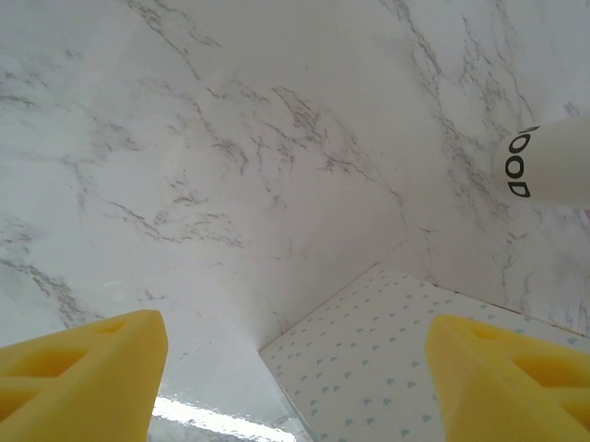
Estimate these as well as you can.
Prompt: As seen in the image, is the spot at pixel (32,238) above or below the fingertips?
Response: above

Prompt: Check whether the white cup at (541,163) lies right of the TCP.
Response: yes

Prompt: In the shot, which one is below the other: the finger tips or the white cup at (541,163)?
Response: the finger tips

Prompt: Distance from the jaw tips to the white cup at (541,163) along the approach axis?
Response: 0.199 m

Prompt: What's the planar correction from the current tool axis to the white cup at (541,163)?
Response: right by 0.189 m and down by 0.024 m

